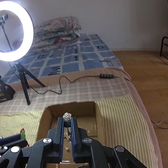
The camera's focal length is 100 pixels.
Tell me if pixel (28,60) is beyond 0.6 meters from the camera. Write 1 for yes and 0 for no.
1
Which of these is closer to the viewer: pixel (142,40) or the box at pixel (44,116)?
box at pixel (44,116)
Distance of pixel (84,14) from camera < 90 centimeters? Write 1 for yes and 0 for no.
0
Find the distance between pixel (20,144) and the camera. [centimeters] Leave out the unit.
14.4
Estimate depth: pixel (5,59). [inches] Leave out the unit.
13.5
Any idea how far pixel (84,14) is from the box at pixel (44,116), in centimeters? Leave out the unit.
146.7
